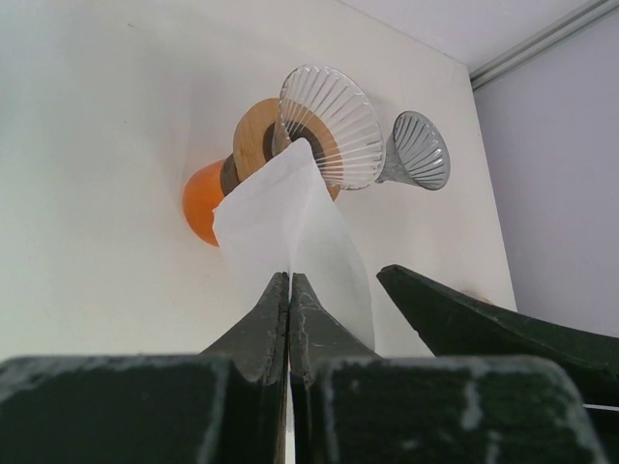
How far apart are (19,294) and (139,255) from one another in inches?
3.88

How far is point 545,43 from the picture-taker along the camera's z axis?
773mm

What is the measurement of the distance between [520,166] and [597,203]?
15.0 centimetres

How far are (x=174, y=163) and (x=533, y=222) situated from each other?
0.660 m

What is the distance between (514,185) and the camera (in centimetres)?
81.3

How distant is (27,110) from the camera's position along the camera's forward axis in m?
0.354

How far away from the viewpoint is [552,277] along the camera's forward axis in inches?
29.43

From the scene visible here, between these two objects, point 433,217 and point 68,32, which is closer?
point 68,32

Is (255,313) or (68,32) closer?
(255,313)

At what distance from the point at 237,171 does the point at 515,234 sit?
0.670 m

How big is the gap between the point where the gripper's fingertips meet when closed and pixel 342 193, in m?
0.416

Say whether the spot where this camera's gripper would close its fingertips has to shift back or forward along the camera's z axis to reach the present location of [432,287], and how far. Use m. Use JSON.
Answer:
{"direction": "forward", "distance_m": 0.032}

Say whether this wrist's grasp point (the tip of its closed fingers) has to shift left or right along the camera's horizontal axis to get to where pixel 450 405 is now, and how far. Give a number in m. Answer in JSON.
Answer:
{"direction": "right", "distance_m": 0.018}

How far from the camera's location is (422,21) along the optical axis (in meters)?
0.731

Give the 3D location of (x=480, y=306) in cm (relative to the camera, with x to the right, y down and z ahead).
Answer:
(7.1, 3.1, 17.6)

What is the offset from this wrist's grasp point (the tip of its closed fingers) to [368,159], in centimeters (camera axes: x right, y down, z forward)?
(5.2, -7.3, 17.2)

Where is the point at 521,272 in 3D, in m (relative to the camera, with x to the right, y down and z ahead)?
(0.397, 0.075, 0.790)

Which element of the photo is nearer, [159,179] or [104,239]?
[104,239]

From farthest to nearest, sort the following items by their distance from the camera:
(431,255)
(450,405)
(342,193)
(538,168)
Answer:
(538,168), (431,255), (342,193), (450,405)

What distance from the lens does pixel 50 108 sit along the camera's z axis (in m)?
0.366

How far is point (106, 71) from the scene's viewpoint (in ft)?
1.332

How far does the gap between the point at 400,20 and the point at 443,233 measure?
14.83 inches

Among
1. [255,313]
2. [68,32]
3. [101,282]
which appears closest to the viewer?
[255,313]

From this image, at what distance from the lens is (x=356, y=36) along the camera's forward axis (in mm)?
668

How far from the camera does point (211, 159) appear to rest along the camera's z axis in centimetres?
45.2

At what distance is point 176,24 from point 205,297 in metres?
0.313

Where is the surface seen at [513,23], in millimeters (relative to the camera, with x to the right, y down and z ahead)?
(365, -374, 754)
